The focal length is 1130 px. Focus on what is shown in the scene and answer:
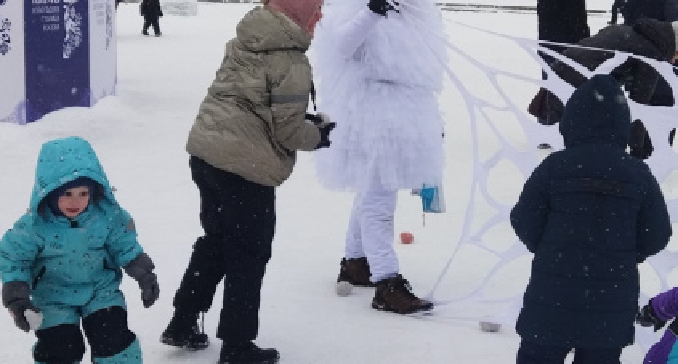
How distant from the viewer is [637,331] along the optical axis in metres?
4.82

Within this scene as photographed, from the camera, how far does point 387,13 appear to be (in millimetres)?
5386

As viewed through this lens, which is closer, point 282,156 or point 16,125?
point 282,156

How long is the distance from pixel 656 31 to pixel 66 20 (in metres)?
6.68

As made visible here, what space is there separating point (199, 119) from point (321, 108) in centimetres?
116

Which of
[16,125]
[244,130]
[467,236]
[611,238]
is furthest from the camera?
[16,125]

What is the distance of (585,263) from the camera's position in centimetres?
348

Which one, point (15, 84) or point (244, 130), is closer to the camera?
point (244, 130)

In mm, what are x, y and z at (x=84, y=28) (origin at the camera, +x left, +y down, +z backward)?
(2638, -1596, -11801)

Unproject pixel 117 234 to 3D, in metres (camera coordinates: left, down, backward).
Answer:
(0.79, 0.19, -4.06)

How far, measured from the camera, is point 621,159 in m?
3.50

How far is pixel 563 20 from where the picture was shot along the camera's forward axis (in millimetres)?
9741

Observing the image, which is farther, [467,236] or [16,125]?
[16,125]

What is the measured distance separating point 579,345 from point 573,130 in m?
0.67

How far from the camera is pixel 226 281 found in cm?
469

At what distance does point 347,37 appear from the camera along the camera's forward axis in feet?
17.5

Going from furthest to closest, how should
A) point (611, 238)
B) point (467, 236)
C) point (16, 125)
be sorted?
point (16, 125) → point (467, 236) → point (611, 238)

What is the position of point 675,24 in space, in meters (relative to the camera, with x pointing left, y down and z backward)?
(-2.15, -1.01, -7.18)

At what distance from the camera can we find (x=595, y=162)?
3.47 m

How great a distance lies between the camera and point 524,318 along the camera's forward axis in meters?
3.58

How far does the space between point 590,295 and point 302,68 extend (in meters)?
1.71

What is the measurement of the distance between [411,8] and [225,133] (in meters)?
1.40

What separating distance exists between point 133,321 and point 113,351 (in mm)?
1342
